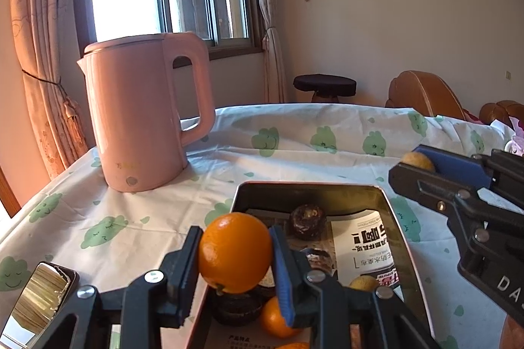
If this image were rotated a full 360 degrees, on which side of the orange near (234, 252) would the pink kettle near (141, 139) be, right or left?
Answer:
Left.
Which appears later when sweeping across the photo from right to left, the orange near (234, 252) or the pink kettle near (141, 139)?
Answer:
The pink kettle.
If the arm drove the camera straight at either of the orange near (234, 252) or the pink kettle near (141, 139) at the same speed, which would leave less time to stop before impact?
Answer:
The orange.
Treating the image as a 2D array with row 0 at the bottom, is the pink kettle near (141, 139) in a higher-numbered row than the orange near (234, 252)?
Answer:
Yes.
